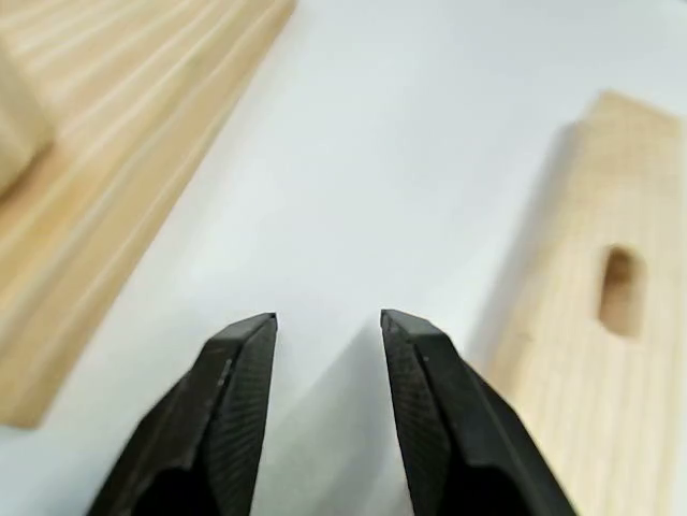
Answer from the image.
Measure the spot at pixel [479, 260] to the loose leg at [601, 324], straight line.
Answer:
44 mm
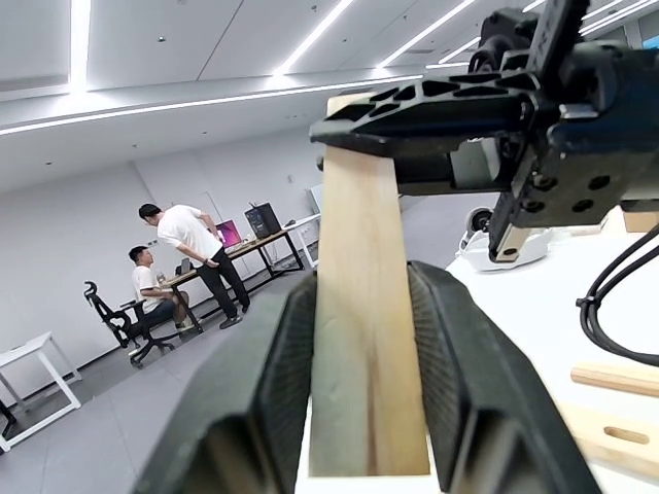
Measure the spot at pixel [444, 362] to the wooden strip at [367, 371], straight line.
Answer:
24 mm
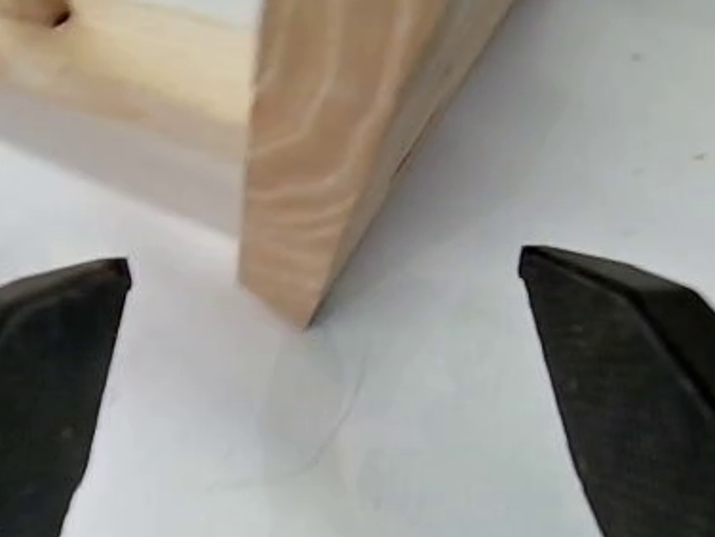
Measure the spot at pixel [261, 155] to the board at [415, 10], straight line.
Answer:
51 mm
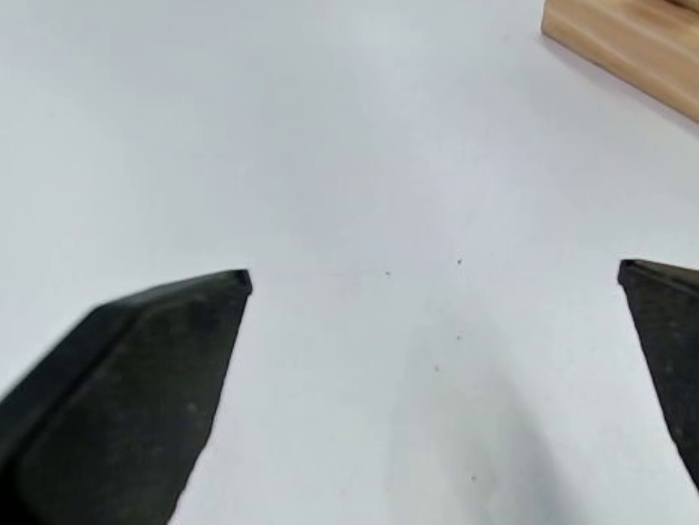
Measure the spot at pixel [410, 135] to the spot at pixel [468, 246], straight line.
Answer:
68 mm
